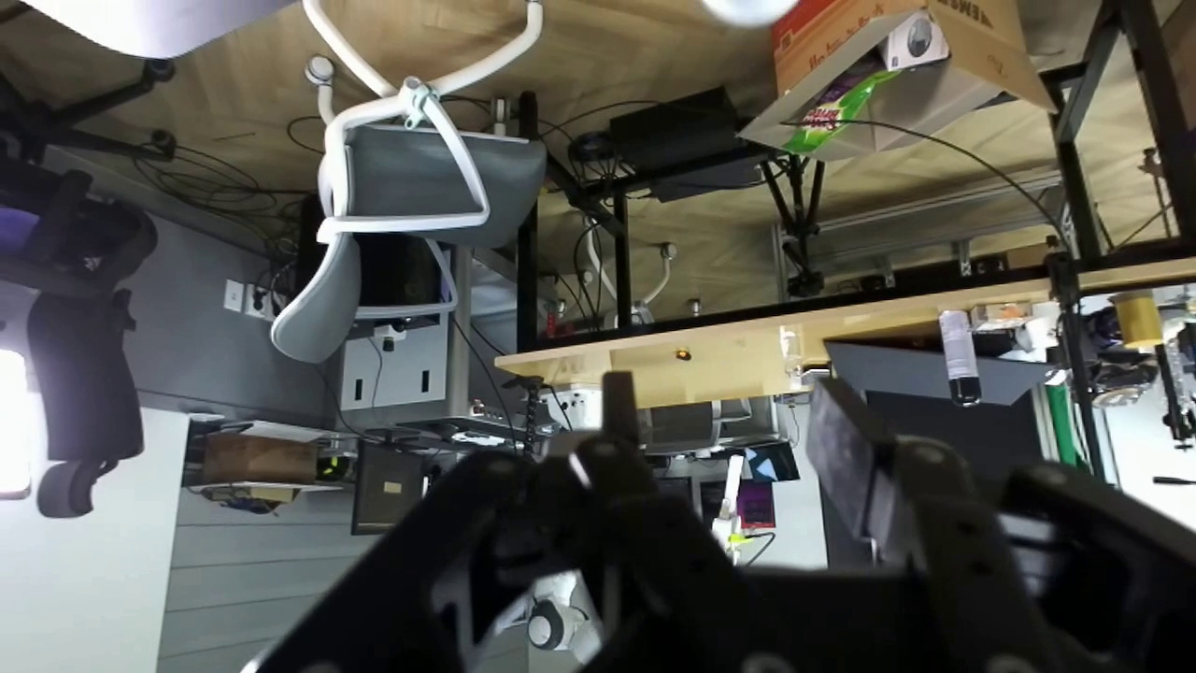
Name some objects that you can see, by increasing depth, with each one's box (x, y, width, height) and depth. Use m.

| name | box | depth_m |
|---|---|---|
| yellow tape roll | [1111, 292, 52, 57] | 1.264 |
| clear plastic bottle | [939, 310, 43, 97] | 1.330 |
| cardboard box | [880, 10, 70, 61] | 1.357 |
| white and gray chair | [271, 0, 276, 363] | 1.424 |
| cardboard box | [741, 0, 315, 161] | 1.498 |
| green snack bag | [785, 64, 113, 90] | 1.512 |
| cardboard box | [203, 434, 115, 50] | 2.609 |

